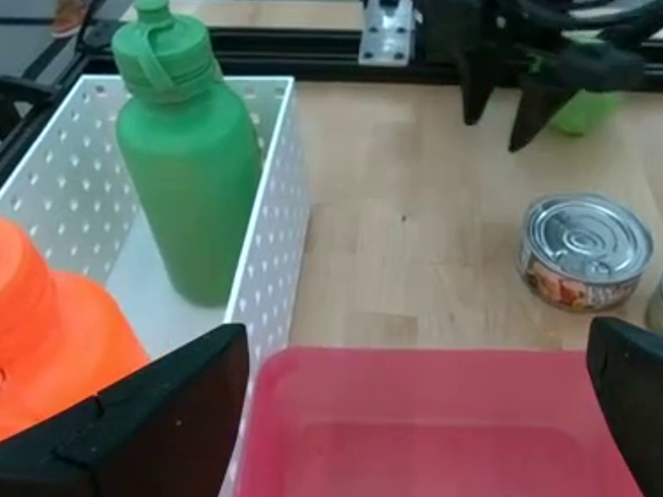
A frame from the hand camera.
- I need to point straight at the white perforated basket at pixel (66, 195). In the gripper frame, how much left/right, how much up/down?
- left by 19.3 centimeters, down by 3.8 centimeters
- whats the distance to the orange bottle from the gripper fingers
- about 13.8 centimeters
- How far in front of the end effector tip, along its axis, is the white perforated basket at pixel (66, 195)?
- about 23.9 centimeters
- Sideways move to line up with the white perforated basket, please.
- left by 19.3 centimeters
